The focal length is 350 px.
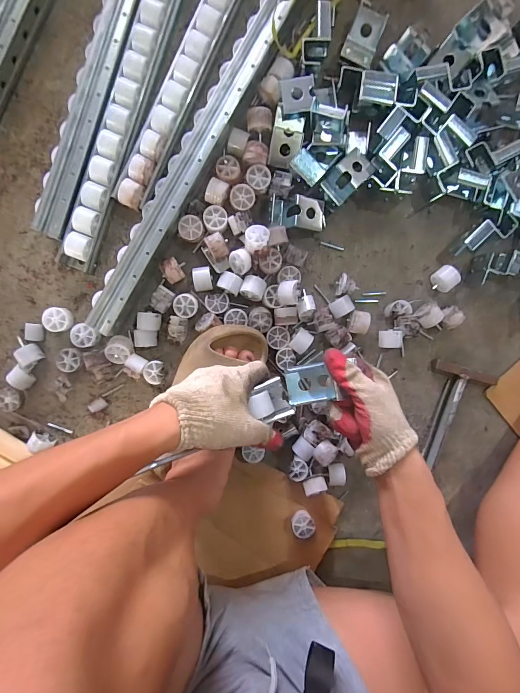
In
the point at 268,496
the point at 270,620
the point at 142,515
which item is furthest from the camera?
the point at 268,496

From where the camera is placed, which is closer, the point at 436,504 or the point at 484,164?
the point at 436,504

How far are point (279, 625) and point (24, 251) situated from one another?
0.610 meters

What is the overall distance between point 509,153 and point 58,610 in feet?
2.255

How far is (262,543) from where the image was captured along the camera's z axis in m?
0.555

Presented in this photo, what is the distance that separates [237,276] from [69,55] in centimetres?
38.9

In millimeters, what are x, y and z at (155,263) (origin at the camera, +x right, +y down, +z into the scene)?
(-157, -124, 523)

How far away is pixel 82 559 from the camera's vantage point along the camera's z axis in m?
0.202

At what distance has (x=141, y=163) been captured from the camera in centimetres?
46.9

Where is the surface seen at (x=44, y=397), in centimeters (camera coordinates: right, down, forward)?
(-32.7, 7.8, 53.1)

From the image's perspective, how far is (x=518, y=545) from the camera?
48.6cm

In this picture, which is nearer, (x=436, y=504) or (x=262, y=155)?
(x=436, y=504)

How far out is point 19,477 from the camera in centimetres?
26.6

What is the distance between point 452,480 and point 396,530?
0.272m

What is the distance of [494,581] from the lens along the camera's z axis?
482 mm

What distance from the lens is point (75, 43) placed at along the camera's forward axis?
0.493 metres

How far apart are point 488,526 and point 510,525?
2.8 cm

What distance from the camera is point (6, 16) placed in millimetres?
449

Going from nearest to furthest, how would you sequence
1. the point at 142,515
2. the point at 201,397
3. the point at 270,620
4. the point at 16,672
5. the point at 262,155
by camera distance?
the point at 16,672
the point at 142,515
the point at 201,397
the point at 270,620
the point at 262,155

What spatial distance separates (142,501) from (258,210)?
0.423 meters

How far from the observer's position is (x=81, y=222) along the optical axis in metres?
0.480

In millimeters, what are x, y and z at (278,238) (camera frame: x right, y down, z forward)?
(27, -156, 505)

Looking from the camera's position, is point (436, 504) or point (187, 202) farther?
point (187, 202)
